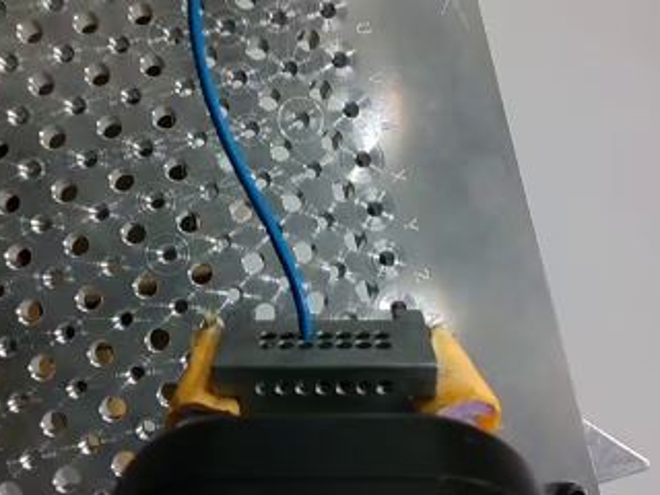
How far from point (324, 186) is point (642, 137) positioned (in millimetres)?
140

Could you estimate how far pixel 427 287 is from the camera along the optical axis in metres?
0.242

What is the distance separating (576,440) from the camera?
0.245 metres

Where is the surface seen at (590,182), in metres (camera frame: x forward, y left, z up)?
(0.264, -0.109, 0.027)

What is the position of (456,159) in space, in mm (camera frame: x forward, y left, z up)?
(249, -50, 35)

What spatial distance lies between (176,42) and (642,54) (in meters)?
0.195

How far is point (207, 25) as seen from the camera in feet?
0.779

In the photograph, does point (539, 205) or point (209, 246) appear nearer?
point (209, 246)

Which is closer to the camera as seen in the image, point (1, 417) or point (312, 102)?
point (1, 417)

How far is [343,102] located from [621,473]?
0.632 feet

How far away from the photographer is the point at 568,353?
0.849ft

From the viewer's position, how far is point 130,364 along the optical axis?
0.220 meters

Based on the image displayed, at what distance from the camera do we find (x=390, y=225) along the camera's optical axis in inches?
9.52

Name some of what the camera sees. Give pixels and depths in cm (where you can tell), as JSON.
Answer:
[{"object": "thin blue cable", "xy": [252, 186]}, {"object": "black rectangular connector", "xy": [326, 361]}, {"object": "silver perforated metal table", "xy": [27, 207], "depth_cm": 22.0}]

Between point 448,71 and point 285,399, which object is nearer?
point 285,399

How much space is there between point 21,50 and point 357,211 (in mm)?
136

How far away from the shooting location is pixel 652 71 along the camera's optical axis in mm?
273

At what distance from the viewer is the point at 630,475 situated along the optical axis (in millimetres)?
264
